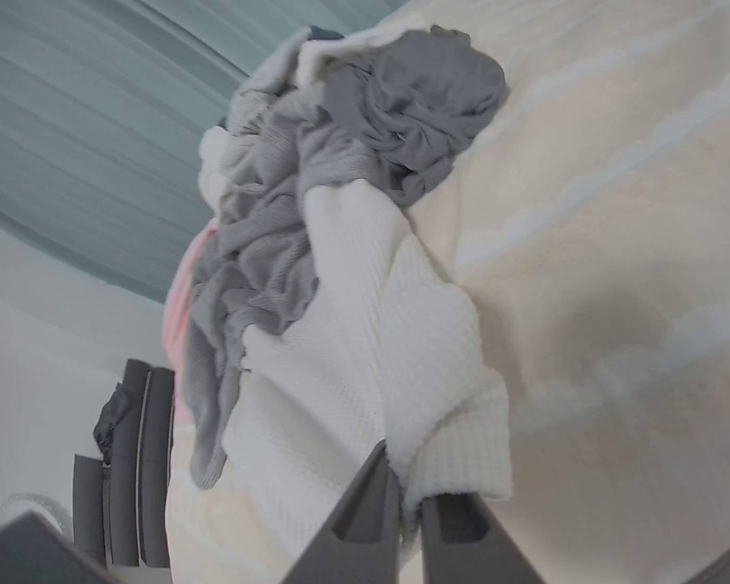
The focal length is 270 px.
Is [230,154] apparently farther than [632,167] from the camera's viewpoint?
Yes

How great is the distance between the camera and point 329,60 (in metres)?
0.193

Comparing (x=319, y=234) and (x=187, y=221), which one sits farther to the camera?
(x=187, y=221)

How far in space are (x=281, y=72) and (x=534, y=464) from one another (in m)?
0.318

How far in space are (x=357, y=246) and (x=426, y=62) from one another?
12.5cm

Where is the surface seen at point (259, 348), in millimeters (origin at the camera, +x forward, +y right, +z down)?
(218, -88, 45)

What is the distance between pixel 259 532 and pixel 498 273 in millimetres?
229

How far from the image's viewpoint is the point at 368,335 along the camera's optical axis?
0.398ft

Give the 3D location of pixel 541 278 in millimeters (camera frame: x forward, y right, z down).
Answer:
(91, 67, -5)

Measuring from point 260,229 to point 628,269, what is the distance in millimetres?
243

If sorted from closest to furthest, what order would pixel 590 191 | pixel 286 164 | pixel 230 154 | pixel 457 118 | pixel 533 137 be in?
pixel 590 191
pixel 533 137
pixel 457 118
pixel 286 164
pixel 230 154

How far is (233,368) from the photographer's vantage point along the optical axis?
0.866ft

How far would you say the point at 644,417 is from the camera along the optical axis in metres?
0.050

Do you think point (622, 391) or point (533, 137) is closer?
point (622, 391)

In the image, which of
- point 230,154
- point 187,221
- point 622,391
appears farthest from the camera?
point 187,221

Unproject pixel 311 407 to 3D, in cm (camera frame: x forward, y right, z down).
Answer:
(14.7, -3.2, 6.5)

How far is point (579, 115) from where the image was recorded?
96 mm

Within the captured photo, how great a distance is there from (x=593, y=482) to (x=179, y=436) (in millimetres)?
558

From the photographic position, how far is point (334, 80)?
0.605 ft

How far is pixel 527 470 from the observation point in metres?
0.070

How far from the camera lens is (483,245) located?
0.381 feet

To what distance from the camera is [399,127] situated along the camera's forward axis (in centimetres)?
14.4

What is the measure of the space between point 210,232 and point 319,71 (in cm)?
23.1
